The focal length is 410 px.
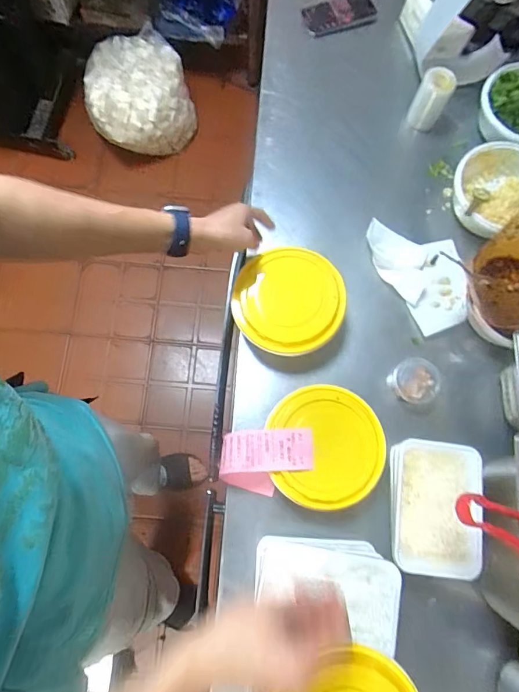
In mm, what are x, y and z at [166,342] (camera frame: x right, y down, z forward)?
(-338, -8, 1482)

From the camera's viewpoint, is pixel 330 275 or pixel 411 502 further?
pixel 330 275

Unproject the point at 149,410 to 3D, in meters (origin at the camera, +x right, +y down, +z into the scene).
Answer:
(-0.384, 0.229, 1.413)

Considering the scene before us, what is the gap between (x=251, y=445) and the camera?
0.556 meters

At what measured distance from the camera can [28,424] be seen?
1.007 feet

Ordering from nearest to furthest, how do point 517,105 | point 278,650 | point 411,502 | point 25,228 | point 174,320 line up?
1. point 278,650
2. point 25,228
3. point 411,502
4. point 517,105
5. point 174,320

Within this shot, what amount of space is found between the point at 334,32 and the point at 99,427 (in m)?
0.863

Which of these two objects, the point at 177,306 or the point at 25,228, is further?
the point at 177,306

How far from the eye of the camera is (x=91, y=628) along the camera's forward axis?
416mm

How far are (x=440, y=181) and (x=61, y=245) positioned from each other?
2.185 feet

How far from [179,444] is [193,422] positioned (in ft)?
0.286

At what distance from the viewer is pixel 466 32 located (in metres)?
0.794

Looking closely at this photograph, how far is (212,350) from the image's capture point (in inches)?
58.17

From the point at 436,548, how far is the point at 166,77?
5.600 feet

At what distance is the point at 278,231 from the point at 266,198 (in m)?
0.083

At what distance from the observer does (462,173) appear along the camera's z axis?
0.750 m

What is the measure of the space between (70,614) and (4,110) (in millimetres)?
1833

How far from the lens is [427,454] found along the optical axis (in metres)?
0.557

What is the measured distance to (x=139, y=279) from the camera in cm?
156.1

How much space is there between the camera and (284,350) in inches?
24.06

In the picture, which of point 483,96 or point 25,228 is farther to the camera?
point 483,96

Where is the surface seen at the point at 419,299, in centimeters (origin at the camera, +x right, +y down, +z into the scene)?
(26.7, -7.6, 69.9)

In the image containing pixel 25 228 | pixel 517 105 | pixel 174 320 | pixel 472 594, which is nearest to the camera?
pixel 25 228
